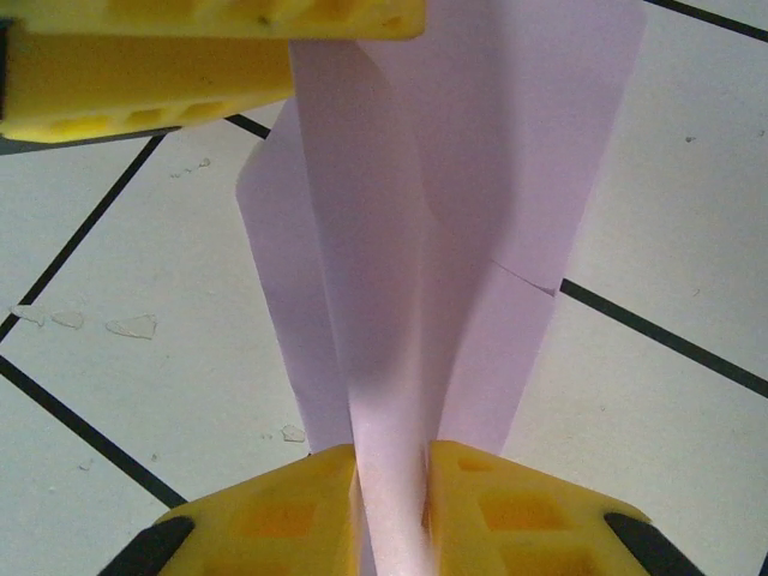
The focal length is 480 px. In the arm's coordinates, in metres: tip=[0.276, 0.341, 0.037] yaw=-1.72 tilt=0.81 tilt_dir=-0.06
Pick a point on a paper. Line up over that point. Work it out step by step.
Paper: at (412, 210)
Spot straight below the gripper: (402, 467)
Gap right in the image ≈ 0.005 m
Gap up in the image ≈ 0.067 m
Image right, in the arm's axes = (cos(yaw), sin(yaw)) = (cos(-1.72), sin(-1.72)) = (-0.149, -0.989)
Image up, in the arm's axes = (-sin(yaw), cos(yaw)) = (0.989, -0.149)
Move = gap right × image right + gap up × image up = 0.005 × (-0.149, -0.989) + 0.067 × (0.989, -0.149) = (0.066, -0.015) m
Goal = tip + move = (0.276, 0.341) + (0.066, -0.015) = (0.342, 0.326) m
Distance to move = √(0.066² + (-0.015)²) = 0.068 m
Lined up already (within 0.02 m)? 0.068 ≥ 0.02, so no
